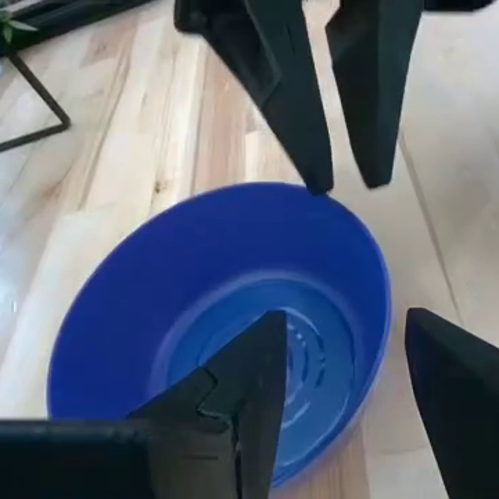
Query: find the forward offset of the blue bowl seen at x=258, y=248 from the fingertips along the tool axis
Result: 8.6 cm.
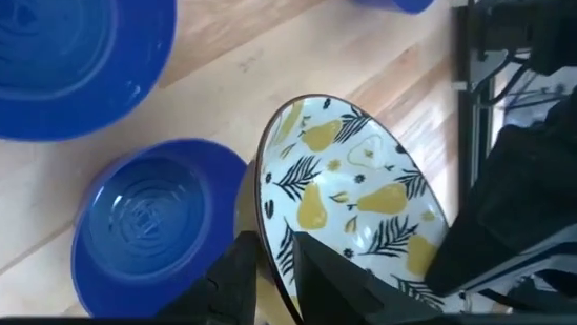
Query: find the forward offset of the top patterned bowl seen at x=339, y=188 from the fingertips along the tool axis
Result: 6.6 cm.
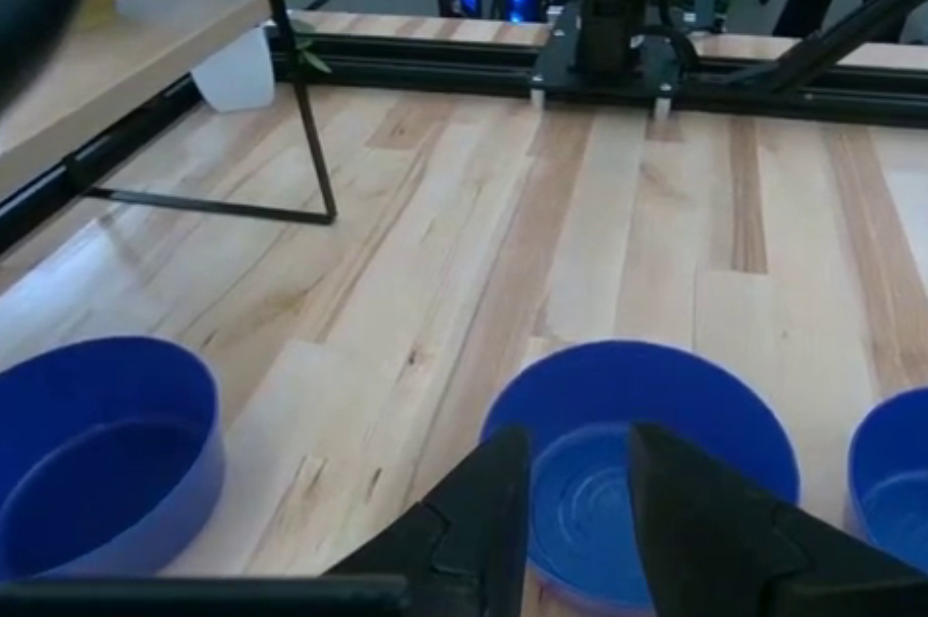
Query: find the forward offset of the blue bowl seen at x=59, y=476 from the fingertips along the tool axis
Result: 15.5 cm.
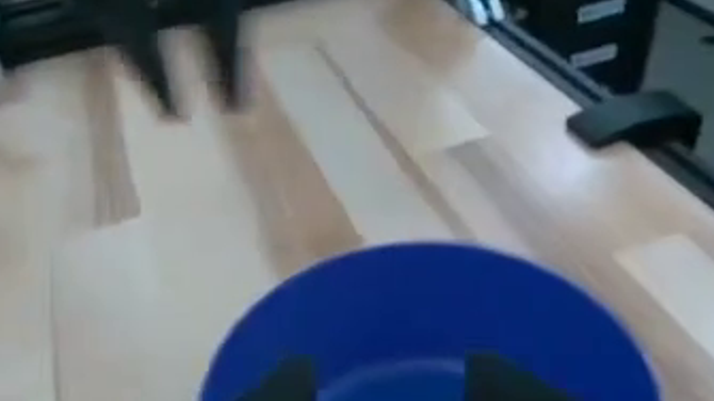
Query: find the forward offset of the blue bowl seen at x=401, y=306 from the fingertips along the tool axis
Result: 12.5 cm.
